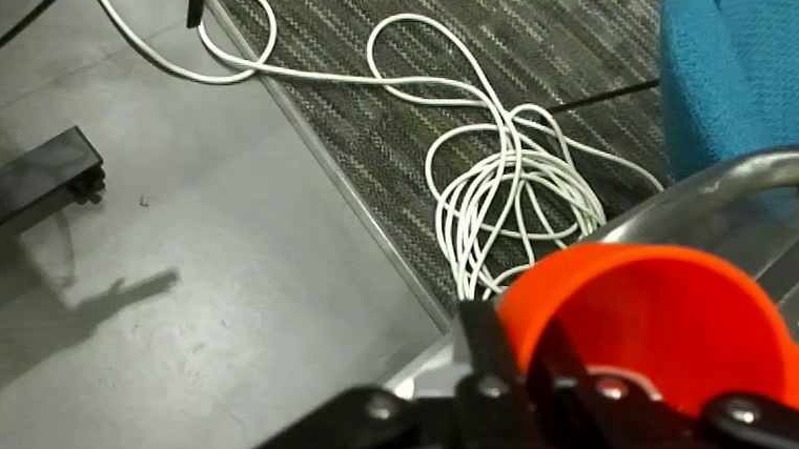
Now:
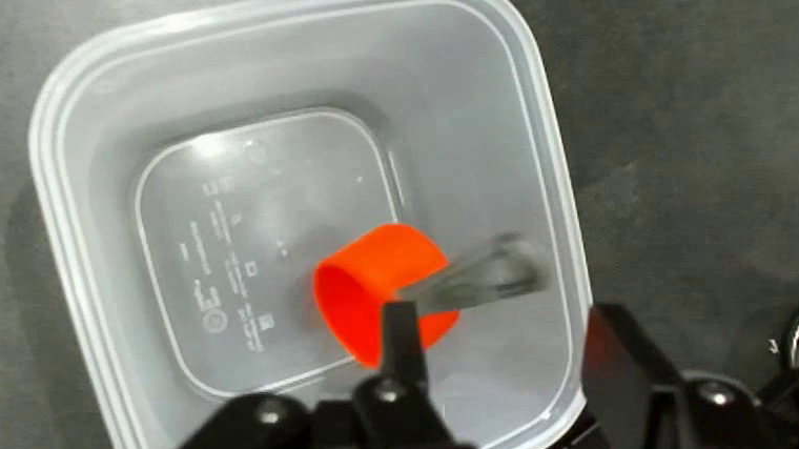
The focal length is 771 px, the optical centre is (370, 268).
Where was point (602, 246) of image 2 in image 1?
out of view
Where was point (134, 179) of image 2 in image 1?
out of view
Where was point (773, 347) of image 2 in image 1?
out of view
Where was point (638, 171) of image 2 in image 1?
out of view
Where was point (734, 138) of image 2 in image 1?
out of view
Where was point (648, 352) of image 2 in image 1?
on the gripper
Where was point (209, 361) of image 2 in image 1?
out of view
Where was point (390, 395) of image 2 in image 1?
on the gripper
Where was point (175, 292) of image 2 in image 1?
out of view
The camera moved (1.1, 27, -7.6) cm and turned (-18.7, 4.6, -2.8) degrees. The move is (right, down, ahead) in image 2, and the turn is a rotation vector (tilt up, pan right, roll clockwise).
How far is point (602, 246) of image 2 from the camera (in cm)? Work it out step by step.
In image 1: out of view, so can't triangulate
Depth by eye ≈ 39.6 cm
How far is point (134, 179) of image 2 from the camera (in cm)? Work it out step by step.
In image 1: out of view, so can't triangulate
Depth by eye ≈ 30.7 cm
